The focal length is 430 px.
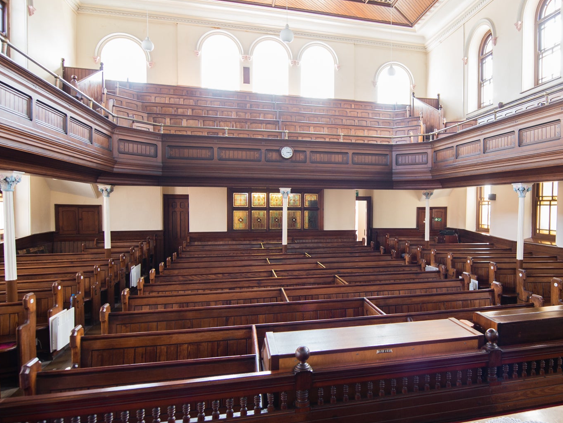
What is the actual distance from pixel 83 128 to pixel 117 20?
8.87 metres

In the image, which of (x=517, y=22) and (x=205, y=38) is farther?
(x=205, y=38)

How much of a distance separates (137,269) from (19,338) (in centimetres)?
571

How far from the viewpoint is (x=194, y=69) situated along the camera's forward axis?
15366 millimetres

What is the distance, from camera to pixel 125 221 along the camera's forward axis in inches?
559

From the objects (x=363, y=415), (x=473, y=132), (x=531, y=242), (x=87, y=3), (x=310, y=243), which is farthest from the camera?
(x=87, y=3)

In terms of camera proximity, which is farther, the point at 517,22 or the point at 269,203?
the point at 269,203

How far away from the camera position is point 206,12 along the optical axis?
15.4 metres

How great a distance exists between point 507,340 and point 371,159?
27.4ft

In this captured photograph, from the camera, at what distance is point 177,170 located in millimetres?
10510

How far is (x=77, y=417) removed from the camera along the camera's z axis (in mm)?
2774

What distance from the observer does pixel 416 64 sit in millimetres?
16004

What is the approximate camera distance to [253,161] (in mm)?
10579

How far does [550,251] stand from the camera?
360 inches

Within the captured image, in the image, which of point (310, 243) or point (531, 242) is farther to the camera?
point (310, 243)

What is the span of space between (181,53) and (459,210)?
36.1 feet

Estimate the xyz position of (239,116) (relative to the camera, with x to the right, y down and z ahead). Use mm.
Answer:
(-1162, -2966, 13899)

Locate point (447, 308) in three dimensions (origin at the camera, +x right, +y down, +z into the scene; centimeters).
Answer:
(225, 131, 539)

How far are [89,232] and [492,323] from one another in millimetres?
12792

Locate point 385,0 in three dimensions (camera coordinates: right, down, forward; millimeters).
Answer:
(3695, -7285, 14472)

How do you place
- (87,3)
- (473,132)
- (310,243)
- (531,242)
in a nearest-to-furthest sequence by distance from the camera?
(473,132), (531,242), (310,243), (87,3)

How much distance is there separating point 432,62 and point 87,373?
15.6 metres

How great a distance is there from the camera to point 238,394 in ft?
9.04
